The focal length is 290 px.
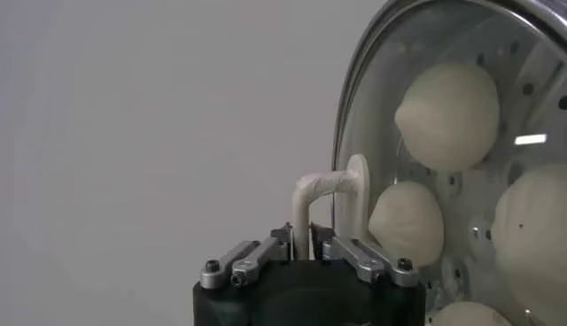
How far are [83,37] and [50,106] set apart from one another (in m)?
0.123

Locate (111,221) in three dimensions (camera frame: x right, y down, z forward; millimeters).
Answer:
(-272, 84, 458)

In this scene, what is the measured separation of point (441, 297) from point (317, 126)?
1.066ft

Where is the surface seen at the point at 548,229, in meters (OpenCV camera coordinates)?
(0.110, 0.026, 0.120)

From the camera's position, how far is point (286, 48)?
51.5cm

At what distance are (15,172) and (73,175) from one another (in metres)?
0.086

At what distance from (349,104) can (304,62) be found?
281mm

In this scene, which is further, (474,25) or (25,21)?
(25,21)

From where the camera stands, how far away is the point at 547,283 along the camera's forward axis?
4.72 inches

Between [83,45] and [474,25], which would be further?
[83,45]

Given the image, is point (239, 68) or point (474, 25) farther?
point (239, 68)

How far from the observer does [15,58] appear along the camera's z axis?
0.454 meters

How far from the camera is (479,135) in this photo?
7.73 inches

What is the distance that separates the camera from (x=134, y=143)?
0.467 metres

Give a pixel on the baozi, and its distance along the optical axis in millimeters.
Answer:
(449, 115), 198 millimeters

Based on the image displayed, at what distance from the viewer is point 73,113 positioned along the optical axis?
0.463 meters

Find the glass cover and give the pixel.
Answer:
[372,134]

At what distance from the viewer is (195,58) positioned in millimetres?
493

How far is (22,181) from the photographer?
45.3cm
